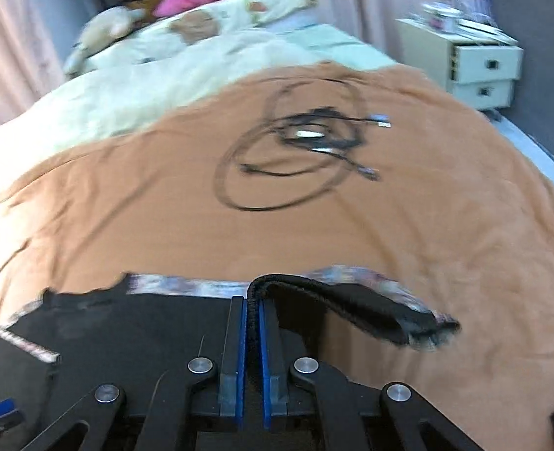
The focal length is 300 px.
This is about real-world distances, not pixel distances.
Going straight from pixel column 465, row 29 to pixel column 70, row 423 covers 1.478 meters.
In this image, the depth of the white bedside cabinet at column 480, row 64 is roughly 0.883 meters.
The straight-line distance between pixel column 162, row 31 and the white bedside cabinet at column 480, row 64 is 1.311 meters.
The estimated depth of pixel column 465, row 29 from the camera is 0.896 meters.
